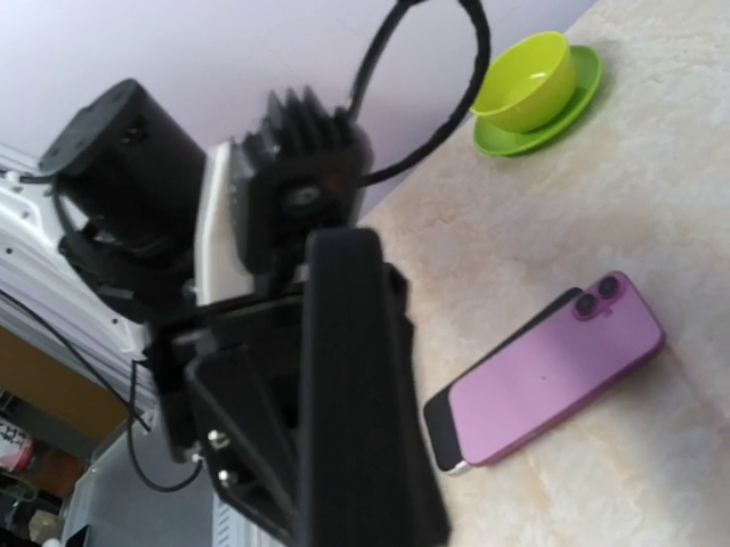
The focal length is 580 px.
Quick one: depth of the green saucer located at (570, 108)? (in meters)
About 0.515m
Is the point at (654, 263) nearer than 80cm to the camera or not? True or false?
True
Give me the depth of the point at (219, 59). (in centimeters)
About 63.0cm
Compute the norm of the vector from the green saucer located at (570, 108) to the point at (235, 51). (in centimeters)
About 37.0cm
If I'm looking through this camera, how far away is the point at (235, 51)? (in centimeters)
About 62.8cm
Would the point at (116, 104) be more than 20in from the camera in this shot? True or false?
False
